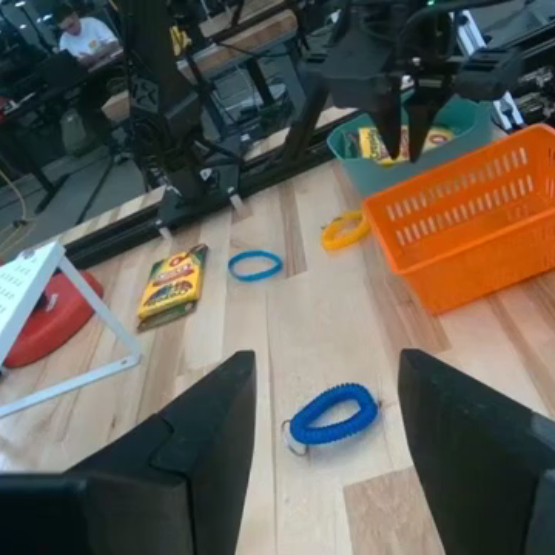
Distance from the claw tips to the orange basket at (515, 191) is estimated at 361 mm.
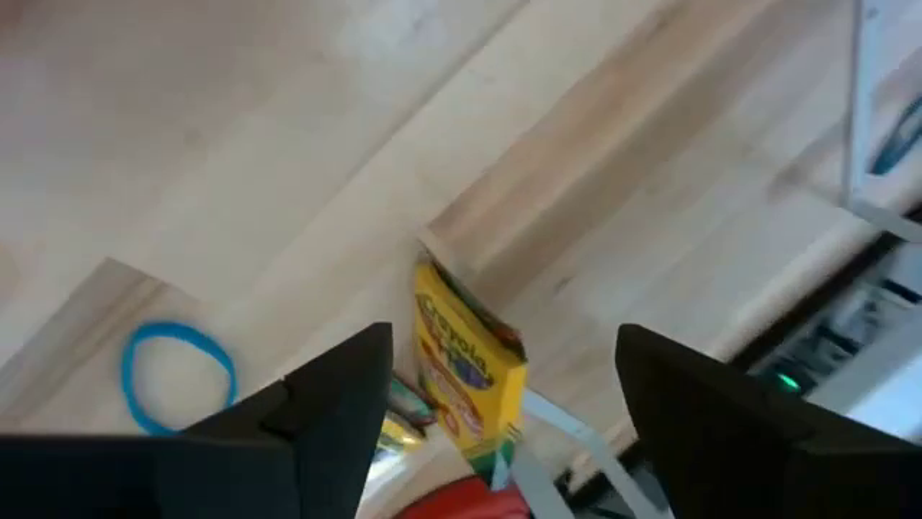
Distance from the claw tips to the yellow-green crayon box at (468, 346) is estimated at 89 mm.
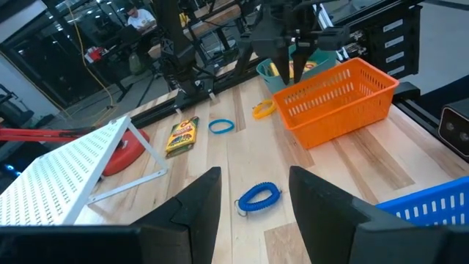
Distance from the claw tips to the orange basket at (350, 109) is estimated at 253 mm.
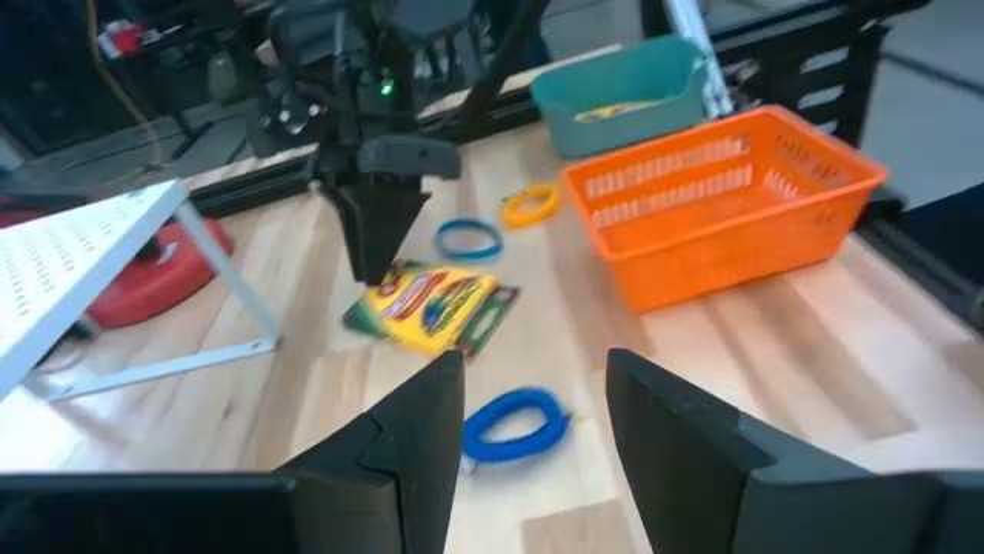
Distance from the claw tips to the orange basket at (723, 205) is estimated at 304 mm.
